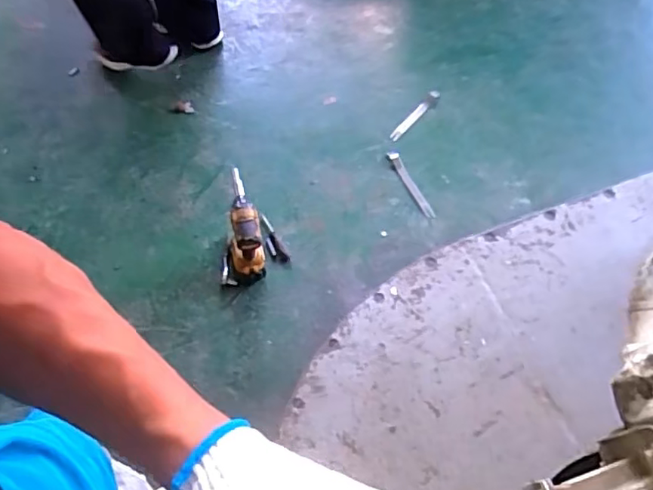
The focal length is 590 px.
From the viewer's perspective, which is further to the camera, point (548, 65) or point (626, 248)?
point (548, 65)

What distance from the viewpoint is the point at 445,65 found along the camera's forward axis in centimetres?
185.6

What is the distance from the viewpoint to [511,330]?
1294mm

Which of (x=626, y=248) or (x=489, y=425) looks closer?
(x=489, y=425)

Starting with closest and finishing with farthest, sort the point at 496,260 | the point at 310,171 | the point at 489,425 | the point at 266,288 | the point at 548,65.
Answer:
the point at 489,425 < the point at 496,260 < the point at 266,288 < the point at 310,171 < the point at 548,65

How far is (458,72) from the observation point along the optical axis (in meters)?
1.837

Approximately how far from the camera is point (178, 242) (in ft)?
5.103

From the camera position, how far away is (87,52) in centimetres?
169.6

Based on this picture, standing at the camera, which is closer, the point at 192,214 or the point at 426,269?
the point at 426,269

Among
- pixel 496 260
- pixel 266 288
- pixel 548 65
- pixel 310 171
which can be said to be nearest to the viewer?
pixel 496 260

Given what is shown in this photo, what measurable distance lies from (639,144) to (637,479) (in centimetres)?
138.2

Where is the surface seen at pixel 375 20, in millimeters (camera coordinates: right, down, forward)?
(158, -735, 1958)

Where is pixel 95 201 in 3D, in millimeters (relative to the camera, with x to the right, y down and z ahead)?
(-642, -120, 1598)

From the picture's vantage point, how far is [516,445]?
3.902 ft

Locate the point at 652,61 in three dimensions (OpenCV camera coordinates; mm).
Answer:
(1014, -574, 1948)

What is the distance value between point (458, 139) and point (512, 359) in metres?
0.744

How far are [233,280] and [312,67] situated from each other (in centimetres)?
77.1

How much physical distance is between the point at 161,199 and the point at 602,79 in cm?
139.6

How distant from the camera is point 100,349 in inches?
11.43

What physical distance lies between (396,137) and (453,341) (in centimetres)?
68.7

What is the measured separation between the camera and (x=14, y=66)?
5.617 ft

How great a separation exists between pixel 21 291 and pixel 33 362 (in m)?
0.038

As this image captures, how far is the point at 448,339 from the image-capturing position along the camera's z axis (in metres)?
1.301
